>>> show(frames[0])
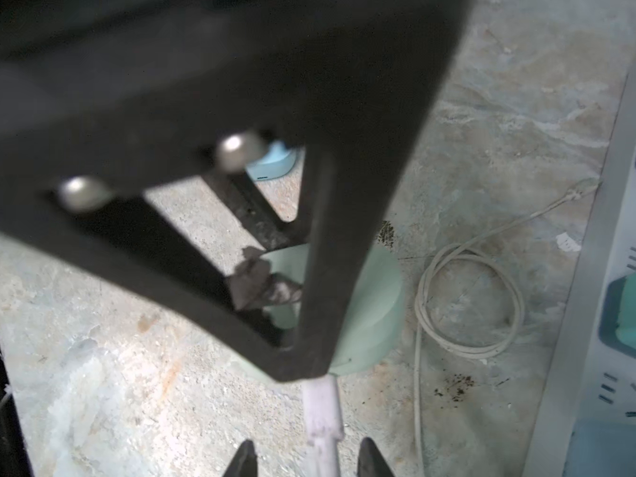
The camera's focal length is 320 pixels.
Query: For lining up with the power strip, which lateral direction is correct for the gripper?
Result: right
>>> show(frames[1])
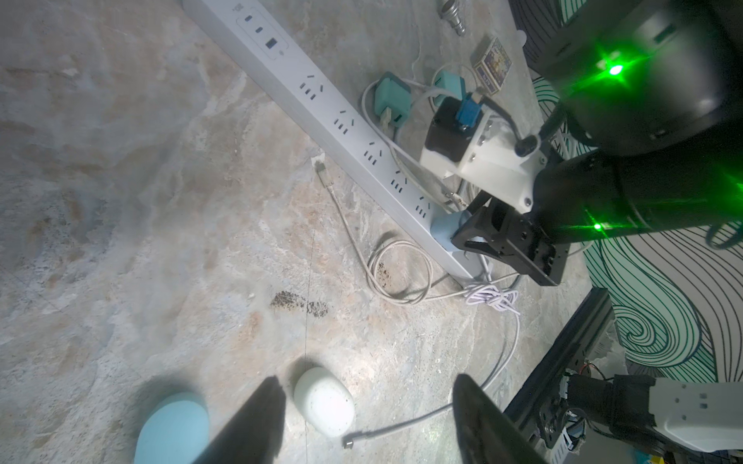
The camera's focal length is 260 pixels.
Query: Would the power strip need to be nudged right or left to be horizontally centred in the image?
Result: right
